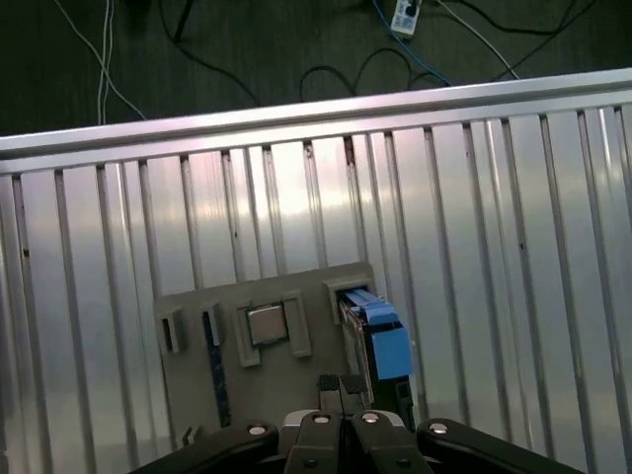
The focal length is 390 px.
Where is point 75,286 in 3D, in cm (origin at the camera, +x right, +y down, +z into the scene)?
(-22.7, 4.3, 37.1)

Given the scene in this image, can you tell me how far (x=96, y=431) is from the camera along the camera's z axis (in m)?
0.36

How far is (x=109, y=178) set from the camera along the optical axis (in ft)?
1.23

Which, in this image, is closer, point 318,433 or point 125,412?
point 318,433

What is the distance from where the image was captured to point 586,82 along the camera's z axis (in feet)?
1.28

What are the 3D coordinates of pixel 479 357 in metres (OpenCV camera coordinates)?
(0.163, 0.114, 0.382)

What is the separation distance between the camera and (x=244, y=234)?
14.89 inches

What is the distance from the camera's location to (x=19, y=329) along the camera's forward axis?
36.6cm

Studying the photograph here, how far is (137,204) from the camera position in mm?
375

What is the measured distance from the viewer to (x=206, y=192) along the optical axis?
37.8cm

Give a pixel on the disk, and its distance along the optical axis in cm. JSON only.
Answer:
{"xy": [374, 331], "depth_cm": 21.9}

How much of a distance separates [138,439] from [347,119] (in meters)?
0.37

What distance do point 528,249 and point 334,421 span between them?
1.150ft

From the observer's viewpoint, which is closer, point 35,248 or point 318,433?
point 318,433

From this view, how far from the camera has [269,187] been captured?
1.266 feet

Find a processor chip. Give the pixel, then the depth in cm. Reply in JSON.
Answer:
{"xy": [265, 324], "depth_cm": 35.7}

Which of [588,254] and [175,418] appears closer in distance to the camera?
[175,418]

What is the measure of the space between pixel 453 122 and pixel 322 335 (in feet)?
0.81

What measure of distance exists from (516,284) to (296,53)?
1.09 meters
